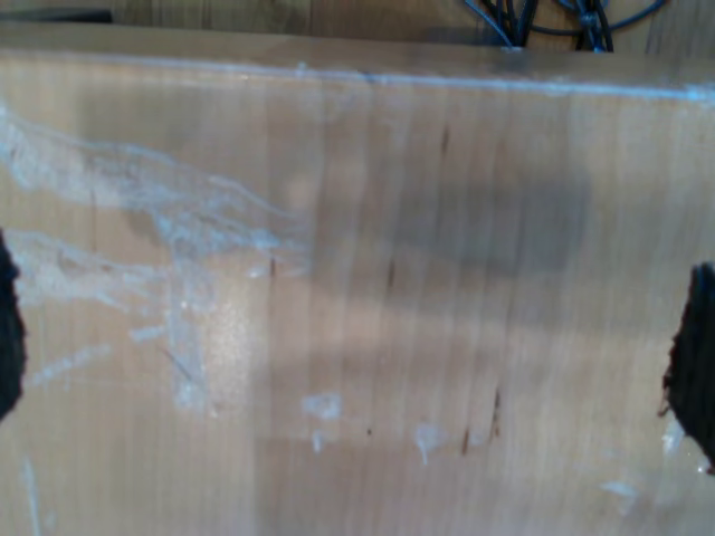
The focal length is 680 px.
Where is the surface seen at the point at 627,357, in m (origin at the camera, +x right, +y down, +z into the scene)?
(0.043, 0.015, 0.113)

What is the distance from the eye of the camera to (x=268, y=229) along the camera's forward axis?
110mm

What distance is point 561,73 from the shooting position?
0.332 ft

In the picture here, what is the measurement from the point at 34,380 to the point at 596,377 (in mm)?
99

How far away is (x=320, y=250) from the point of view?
11.0 centimetres

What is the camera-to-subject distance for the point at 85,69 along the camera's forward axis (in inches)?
4.04

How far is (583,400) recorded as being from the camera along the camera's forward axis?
11.6cm

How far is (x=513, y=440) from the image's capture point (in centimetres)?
12.0

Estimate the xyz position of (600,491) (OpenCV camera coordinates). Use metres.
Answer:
(0.042, 0.040, 0.122)

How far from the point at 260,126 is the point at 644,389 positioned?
0.076m

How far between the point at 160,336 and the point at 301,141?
0.043m

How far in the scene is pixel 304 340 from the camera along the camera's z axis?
116 mm

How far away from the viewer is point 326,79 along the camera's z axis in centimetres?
10.0

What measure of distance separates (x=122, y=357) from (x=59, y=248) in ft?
0.072

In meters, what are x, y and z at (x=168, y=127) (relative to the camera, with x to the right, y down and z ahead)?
(-0.030, -0.021, 0.105)

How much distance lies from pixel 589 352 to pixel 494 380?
0.016 metres

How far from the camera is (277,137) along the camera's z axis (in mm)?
104

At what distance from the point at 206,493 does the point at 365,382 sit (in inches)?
1.56
